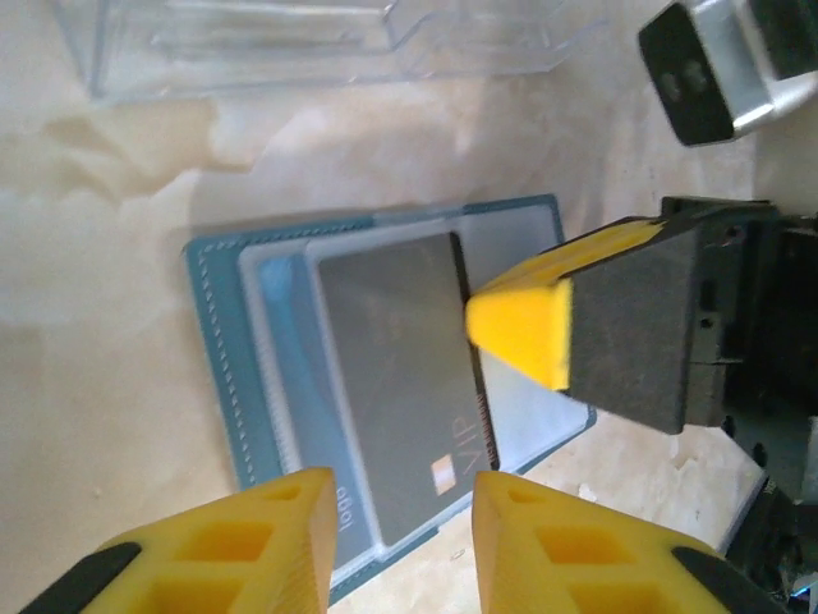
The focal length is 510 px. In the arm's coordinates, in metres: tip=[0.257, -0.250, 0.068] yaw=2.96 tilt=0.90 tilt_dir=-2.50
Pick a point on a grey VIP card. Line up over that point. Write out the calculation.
Grey VIP card: pixel (410, 374)
Spot straight below the gripper: (286, 465)
Offset right in the image: about 0.040 m
Offset up in the image: about 0.024 m
Image right, in the arm's axes = (cos(yaw), sin(yaw)) = (cos(2.96), sin(2.96)) = (-0.984, 0.181)
Image up, in the arm's axes = (-sin(yaw), cos(yaw)) = (-0.181, -0.984)
Move = offset right * image right + offset up * image up = 0.040 * (-0.984, 0.181) + 0.024 * (-0.181, -0.984) = (-0.044, -0.016) m
Goal = tip + move = (0.257, -0.250) + (-0.044, -0.016) = (0.213, -0.266) m
Length of the move = sqrt((-0.044)^2 + (-0.016)^2) = 0.047 m
Lined up to begin with (within 0.02 m)? 0.047 >= 0.02, so no
